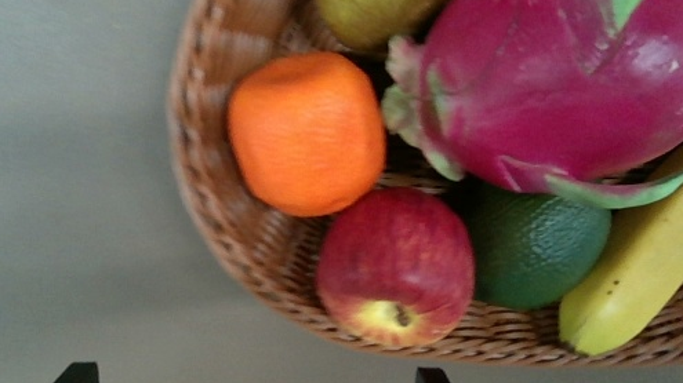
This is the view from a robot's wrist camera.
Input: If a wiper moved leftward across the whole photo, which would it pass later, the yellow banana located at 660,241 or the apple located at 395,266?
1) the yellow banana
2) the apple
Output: 2
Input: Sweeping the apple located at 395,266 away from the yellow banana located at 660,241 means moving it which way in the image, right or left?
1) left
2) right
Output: 1
